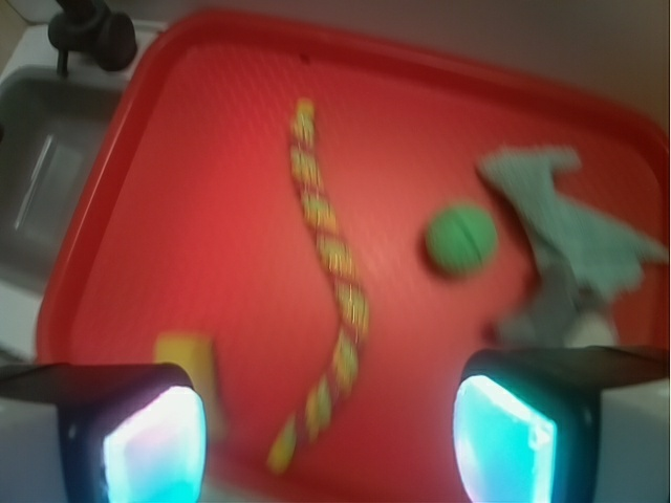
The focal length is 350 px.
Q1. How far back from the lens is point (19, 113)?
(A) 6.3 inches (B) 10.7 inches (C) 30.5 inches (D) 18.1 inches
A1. (B) 10.7 inches

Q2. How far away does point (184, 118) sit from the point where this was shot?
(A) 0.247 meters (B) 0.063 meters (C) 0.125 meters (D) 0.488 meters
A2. (A) 0.247 meters

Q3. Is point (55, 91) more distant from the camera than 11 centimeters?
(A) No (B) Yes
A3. (B) Yes

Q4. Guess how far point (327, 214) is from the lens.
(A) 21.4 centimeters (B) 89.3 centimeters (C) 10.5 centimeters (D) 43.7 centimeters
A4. (A) 21.4 centimeters

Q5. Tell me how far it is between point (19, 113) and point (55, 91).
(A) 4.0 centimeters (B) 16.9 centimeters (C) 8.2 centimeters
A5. (A) 4.0 centimeters

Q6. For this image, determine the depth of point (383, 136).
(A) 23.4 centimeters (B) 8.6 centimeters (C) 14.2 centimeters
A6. (A) 23.4 centimeters

